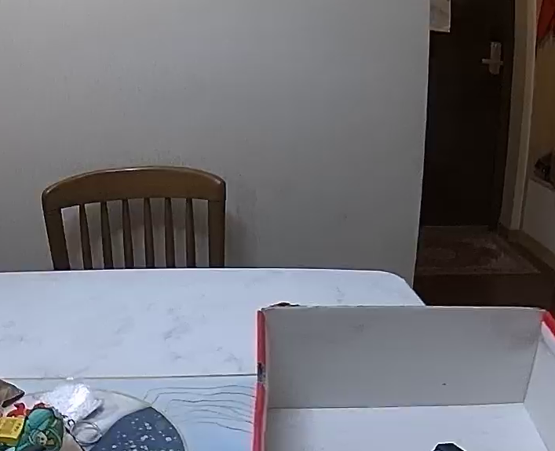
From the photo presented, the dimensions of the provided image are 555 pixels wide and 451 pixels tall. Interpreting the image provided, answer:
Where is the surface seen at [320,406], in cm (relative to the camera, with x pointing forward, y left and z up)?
(55.1, -4.3, -17.5)

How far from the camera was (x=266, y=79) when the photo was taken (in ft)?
4.830

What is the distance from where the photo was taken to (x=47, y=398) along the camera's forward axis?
53.6 cm

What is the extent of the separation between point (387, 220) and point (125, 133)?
2.440 feet

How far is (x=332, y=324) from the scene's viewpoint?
0.528 meters

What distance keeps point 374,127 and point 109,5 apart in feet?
2.459

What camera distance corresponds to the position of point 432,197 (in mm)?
3284

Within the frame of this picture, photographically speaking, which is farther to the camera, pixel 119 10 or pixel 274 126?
pixel 274 126

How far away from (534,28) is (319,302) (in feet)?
9.105

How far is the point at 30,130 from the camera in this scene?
1.426m

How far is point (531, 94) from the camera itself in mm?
3005

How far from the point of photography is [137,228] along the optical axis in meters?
1.472

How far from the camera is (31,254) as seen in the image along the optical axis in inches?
60.13

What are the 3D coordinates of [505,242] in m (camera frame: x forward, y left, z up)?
(3.221, -1.314, -0.070)

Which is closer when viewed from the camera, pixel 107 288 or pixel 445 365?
pixel 445 365

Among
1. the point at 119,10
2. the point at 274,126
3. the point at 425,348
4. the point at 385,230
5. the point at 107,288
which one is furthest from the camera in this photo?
the point at 385,230

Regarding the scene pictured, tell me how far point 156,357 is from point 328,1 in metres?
1.100

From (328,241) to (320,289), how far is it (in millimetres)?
808

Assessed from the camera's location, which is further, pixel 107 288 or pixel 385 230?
pixel 385 230

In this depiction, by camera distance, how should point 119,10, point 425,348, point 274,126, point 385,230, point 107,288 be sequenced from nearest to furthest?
point 425,348
point 107,288
point 119,10
point 274,126
point 385,230

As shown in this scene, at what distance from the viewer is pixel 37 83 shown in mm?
1393

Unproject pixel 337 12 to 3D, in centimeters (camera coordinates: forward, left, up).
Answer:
(143.8, -15.8, 54.9)

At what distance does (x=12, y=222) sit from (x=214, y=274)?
88.8 cm
